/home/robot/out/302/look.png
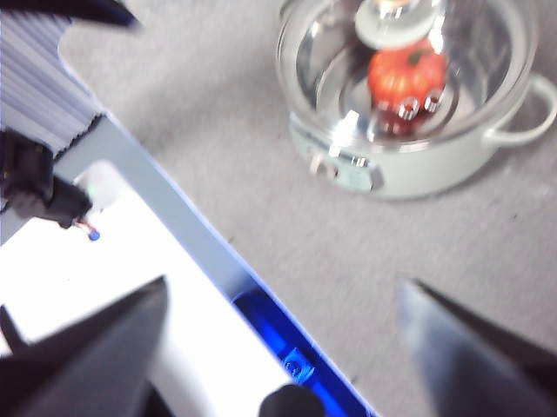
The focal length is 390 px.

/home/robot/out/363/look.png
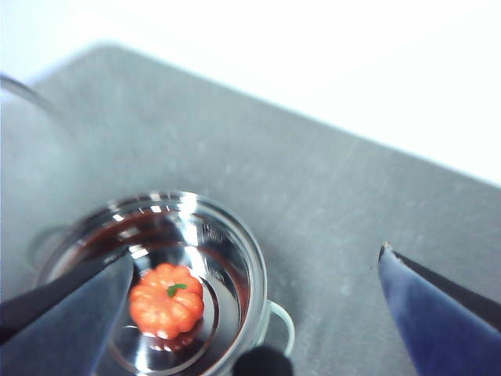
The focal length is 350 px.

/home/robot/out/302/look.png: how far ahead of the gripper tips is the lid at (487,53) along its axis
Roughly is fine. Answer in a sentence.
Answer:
For the fingertips to be even with the lid at (487,53), the arm must advance 331 mm.
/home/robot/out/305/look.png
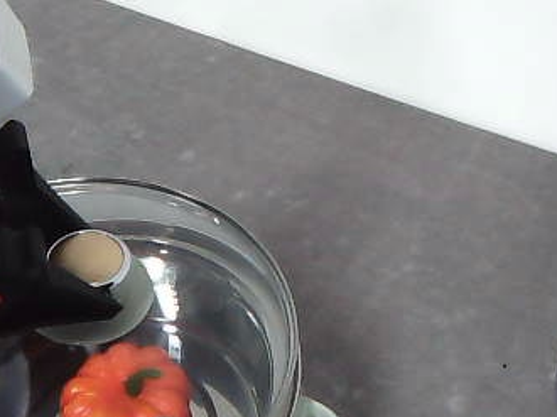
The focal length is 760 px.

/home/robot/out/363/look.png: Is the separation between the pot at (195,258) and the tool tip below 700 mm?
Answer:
yes
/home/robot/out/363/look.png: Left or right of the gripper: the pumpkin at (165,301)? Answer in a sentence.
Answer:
The pumpkin at (165,301) lies to the gripper's left.
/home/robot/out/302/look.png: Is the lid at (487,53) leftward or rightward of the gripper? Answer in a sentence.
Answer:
For alignment with the lid at (487,53), the direction of travel is right.
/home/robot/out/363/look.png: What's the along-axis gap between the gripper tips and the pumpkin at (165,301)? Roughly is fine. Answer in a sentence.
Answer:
Along the gripper's pointing direction, the pumpkin at (165,301) lies ahead of the fingertips by 187 mm.
